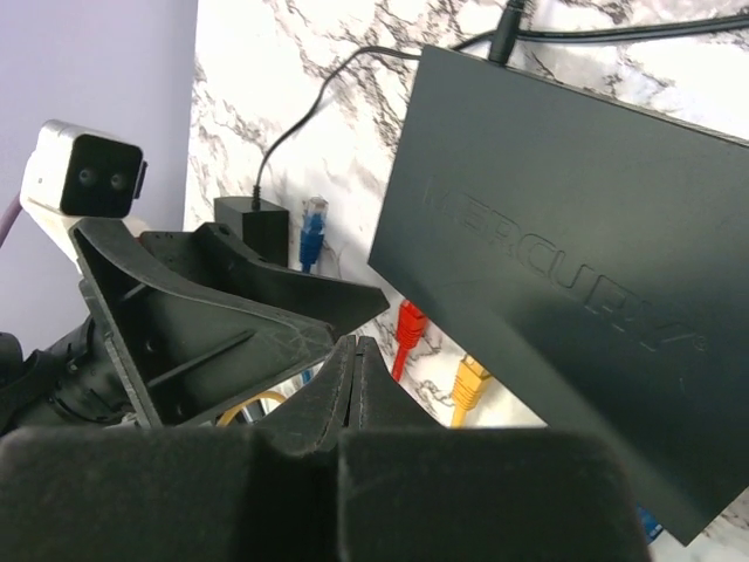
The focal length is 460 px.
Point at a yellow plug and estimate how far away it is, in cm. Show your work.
Position in the image: (472, 379)
Edges: (453, 389), (480, 398)
Size in the image = sqrt((480 - 453)^2 + (398 - 389)^2) = 28 px
True size: about 1.2 cm
Depth = focal length * true size / size in the image = 460 * 1.2 / 28 = 19.7 cm
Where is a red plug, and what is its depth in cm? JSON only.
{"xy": [412, 321], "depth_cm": 21.7}
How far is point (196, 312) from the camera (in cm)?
19.4
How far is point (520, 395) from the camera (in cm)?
16.3
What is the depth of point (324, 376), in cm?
10.5
